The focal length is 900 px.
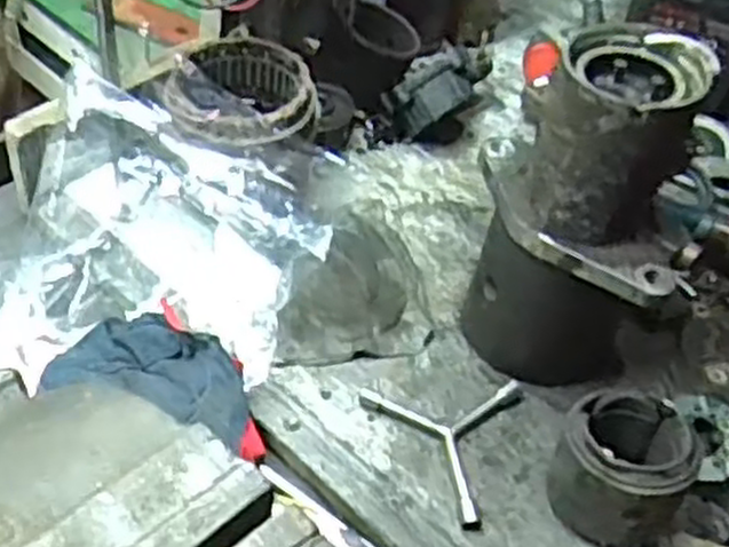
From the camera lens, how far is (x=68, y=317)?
73.2cm

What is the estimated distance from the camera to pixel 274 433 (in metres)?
0.668

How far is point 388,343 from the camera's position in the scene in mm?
724

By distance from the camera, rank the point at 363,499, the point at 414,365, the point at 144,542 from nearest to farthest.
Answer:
the point at 144,542, the point at 363,499, the point at 414,365

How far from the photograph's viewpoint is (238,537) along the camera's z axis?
0.341 m

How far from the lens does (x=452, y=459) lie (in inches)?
26.19

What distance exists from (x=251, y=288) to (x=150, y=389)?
0.407 ft

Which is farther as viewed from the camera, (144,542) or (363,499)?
(363,499)

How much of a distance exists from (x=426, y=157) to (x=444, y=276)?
6.08 inches

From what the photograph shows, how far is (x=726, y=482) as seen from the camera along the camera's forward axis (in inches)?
26.44

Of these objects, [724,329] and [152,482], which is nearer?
[152,482]

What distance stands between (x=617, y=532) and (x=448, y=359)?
179 millimetres

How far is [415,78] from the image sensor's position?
86.0 cm

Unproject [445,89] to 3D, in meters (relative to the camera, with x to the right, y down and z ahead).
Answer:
(0.070, -0.166, 0.857)

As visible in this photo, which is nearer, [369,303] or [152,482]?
[152,482]

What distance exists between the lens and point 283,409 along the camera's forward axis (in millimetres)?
678

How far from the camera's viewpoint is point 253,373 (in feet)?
2.234

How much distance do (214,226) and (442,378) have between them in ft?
0.747

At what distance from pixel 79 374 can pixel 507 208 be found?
0.336m

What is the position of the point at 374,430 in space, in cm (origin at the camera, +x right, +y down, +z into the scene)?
(0.6, 11.7, 67.6)

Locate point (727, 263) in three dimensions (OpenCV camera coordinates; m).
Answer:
(0.292, -0.006, 0.813)

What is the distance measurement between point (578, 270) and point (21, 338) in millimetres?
422

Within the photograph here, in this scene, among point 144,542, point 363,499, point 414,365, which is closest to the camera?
point 144,542
